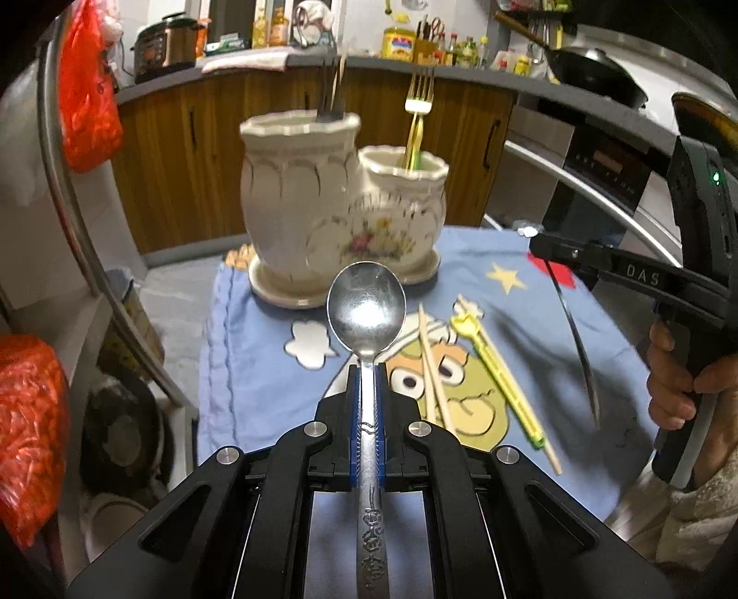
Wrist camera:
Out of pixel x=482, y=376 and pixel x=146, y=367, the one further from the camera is pixel x=146, y=367.
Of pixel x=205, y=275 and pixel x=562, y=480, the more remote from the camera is pixel x=205, y=275.
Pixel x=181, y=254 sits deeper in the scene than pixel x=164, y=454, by 58.9 cm.
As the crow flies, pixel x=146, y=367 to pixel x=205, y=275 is 69.2 cm.
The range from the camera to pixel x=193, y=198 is 88.1 cm.
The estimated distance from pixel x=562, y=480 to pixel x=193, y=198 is 122.1 cm.
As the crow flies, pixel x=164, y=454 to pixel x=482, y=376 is 64.7 cm.
